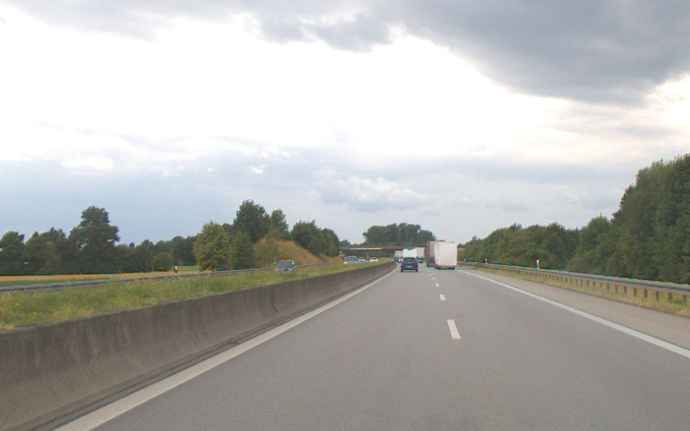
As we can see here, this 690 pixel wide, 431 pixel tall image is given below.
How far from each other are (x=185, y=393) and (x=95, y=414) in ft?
5.80

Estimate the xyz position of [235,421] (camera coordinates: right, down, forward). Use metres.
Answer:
(-1.01, 1.82, 10.15)

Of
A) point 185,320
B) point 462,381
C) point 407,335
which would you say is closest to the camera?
point 462,381

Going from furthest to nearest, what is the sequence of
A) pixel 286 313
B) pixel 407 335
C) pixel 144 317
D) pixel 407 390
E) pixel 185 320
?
pixel 286 313, pixel 407 335, pixel 185 320, pixel 144 317, pixel 407 390

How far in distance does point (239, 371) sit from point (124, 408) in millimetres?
3538

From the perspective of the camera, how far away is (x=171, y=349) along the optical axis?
15.0 m

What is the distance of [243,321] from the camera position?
20.9 m

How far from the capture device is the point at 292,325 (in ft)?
78.0

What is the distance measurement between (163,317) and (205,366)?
0.86 metres

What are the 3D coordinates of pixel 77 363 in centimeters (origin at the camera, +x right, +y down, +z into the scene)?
(-274, 146, 1144)

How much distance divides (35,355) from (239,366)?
4965mm

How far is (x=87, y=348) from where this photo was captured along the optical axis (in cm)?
1183

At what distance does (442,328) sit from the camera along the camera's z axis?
22923mm

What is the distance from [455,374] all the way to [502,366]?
4.19ft

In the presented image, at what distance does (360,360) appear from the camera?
15.9 m

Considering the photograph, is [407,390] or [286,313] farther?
[286,313]

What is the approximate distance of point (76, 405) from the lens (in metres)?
10.7

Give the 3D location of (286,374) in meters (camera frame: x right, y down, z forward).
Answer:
(-0.76, 1.96, 14.13)

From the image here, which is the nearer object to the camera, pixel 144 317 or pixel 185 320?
pixel 144 317

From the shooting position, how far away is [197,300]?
1736 cm

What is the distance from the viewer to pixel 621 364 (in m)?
15.2

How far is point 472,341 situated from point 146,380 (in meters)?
7.46

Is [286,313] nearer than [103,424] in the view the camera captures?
No
